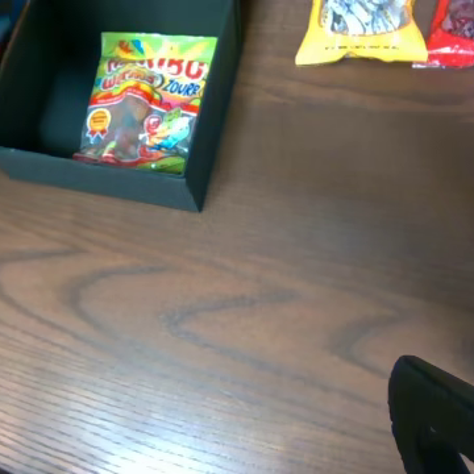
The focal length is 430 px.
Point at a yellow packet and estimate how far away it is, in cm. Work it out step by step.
Position in the image: (360, 28)
Opposite edges: (307, 32), (419, 29)
Size in pixels = √((419 - 307)² + (32 - 29)²) = 112 px
Real size ≈ 9.6 cm
Depth = focal length × real size / size in pixels = 430 × 9.6 / 112 = 36.9 cm
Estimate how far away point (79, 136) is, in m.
0.444
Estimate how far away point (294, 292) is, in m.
0.358
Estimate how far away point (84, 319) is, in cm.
38.8
